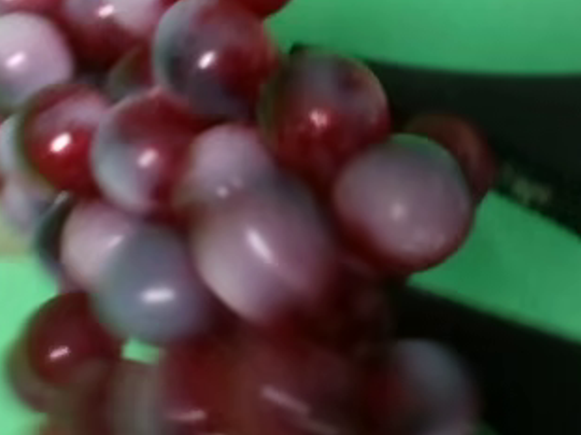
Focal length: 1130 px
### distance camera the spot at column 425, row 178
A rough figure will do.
6 in.

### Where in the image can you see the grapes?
column 232, row 236

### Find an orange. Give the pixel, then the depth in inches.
I can't answer that: there isn't an orange in the photo.

